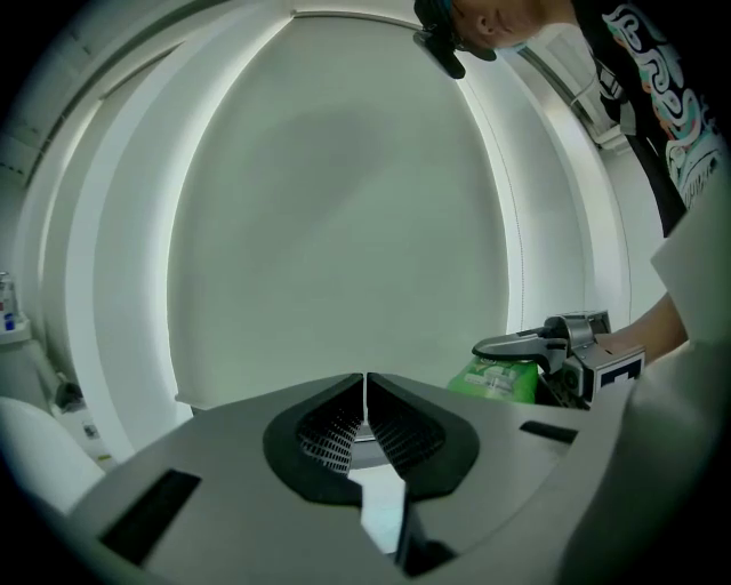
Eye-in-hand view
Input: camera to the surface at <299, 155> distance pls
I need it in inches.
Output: Approx. 12.3 inches
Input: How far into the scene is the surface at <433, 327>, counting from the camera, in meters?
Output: Approx. 0.414 meters
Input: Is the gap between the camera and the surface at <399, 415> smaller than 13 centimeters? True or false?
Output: True
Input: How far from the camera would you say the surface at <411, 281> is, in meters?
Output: Approx. 0.396 meters
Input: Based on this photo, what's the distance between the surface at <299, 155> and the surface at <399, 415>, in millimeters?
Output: Approx. 464 millimeters
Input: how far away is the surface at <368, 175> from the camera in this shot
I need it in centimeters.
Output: Approx. 35.2 centimeters
